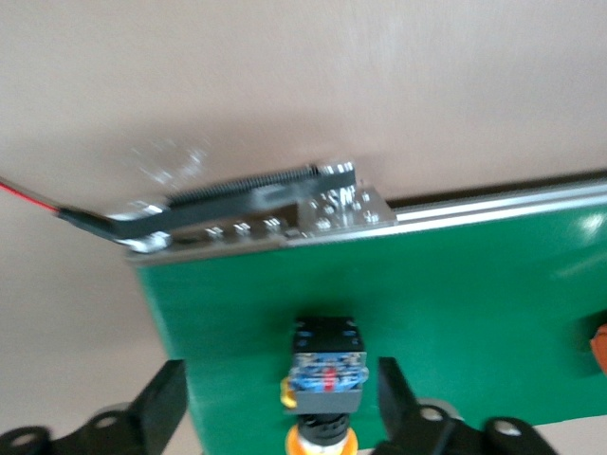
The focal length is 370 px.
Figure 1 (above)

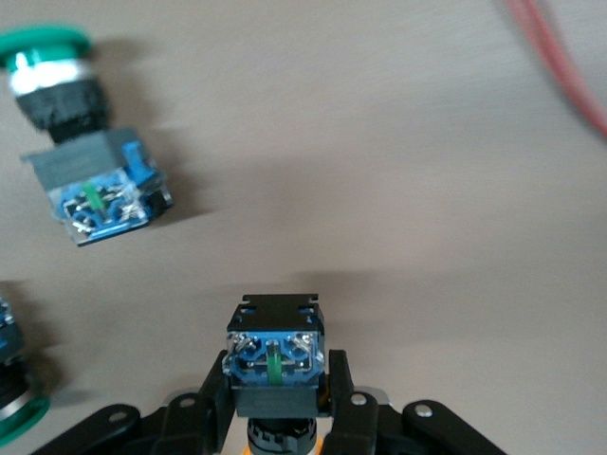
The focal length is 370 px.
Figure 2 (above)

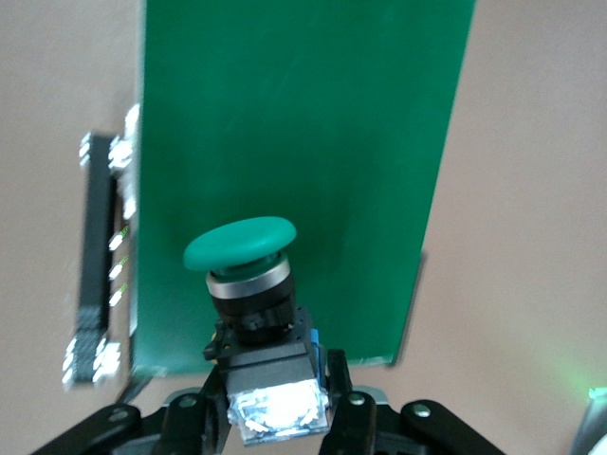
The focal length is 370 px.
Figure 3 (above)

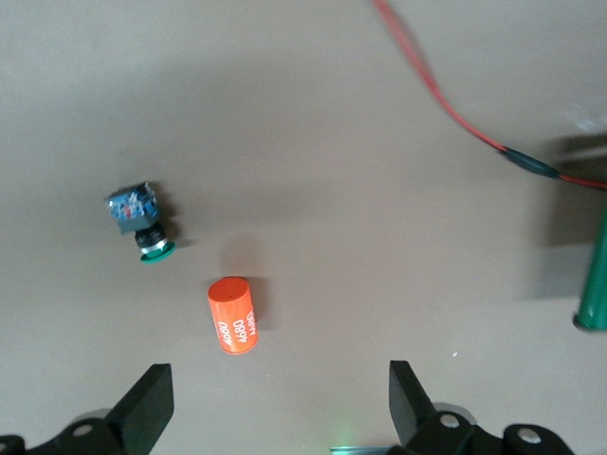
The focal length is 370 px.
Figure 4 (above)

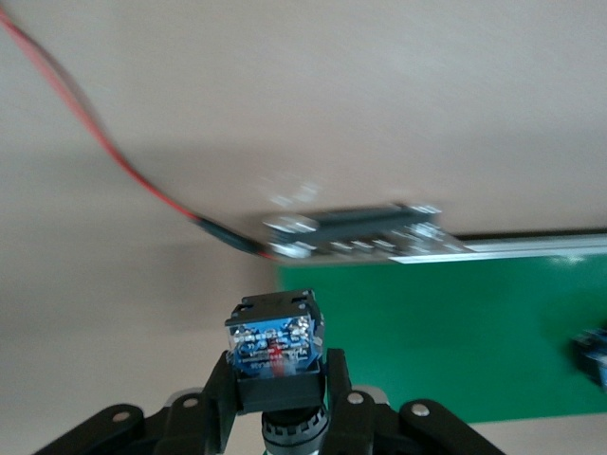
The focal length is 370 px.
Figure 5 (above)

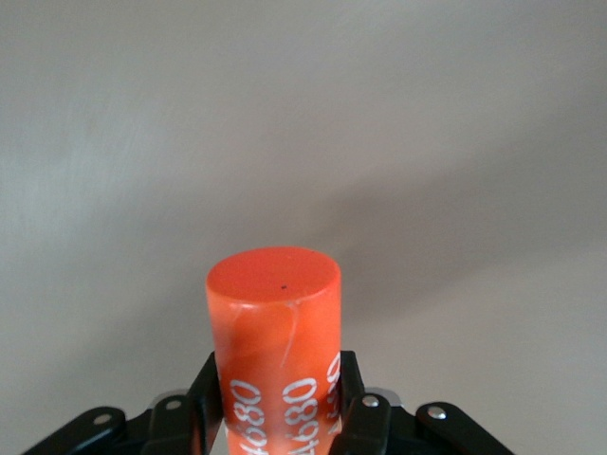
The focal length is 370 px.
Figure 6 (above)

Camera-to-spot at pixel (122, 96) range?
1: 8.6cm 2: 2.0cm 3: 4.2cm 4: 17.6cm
4
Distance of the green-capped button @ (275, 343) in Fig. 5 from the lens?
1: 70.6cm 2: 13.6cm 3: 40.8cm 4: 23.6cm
2
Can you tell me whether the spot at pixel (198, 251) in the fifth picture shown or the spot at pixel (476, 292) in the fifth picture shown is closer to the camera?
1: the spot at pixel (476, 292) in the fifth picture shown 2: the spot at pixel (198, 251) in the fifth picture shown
1
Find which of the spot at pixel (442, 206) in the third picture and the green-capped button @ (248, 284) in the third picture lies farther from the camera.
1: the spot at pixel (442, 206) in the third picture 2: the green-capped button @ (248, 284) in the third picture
1
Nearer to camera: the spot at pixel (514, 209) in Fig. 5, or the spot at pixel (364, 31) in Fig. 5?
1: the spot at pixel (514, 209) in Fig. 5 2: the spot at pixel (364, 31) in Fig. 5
2
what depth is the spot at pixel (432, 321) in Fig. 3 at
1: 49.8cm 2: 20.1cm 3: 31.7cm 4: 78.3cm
3
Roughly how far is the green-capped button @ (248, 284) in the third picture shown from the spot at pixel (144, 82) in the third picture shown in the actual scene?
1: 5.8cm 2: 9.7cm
2
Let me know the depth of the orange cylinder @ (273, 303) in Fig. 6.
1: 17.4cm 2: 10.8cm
2
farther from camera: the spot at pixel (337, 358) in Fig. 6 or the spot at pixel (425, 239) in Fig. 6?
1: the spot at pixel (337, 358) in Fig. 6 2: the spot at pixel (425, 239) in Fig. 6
2
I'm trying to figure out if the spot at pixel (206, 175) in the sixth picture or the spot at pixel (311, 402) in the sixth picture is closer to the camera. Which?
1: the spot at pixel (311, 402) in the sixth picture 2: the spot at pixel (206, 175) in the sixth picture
1
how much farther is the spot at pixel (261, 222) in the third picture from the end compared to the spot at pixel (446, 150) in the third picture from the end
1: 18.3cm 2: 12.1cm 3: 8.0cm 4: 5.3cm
4
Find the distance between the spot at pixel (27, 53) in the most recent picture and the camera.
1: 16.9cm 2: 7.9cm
1
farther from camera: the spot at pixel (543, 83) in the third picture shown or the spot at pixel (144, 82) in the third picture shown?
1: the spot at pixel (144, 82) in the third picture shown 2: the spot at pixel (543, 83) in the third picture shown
2
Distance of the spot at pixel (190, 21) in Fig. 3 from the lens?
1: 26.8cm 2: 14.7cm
2
